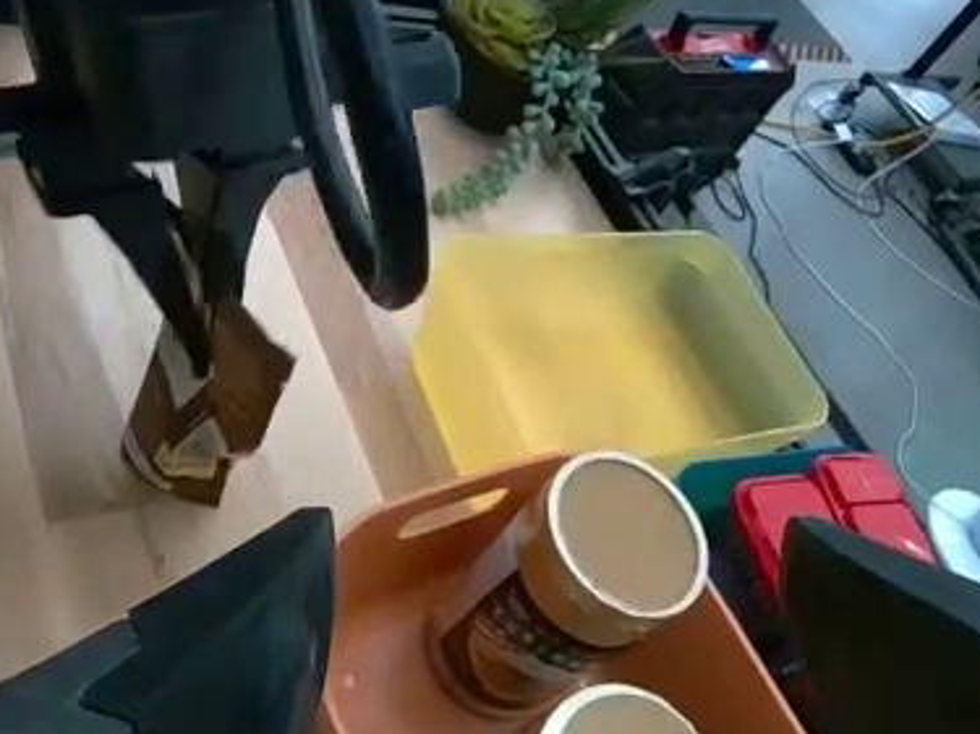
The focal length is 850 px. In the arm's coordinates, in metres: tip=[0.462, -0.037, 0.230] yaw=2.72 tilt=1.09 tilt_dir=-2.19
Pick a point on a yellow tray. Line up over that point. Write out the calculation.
Yellow tray: at (599, 343)
Going straight down, the gripper lands: below the image
Gap right in the image ≈ 0.144 m
Gap up in the image ≈ 0.284 m
Image right, in the arm's axes = (cos(yaw), sin(yaw)) = (cos(2.72), sin(2.72)) = (-0.912, 0.409)
Image up, in the arm's axes = (-sin(yaw), cos(yaw)) = (-0.409, -0.912)
Move = gap right · image right + gap up · image up = 0.144 · (-0.912, 0.409) + 0.284 · (-0.409, -0.912) = (-0.247, -0.200) m
New position = tip + move = (0.462, -0.037) + (-0.247, -0.200) = (0.215, -0.237) m
Distance to move = √((-0.247)² + (-0.200)²) = 0.318 m
Lined up to begin with (within 0.02 m)? 0.318 ≥ 0.02, so no
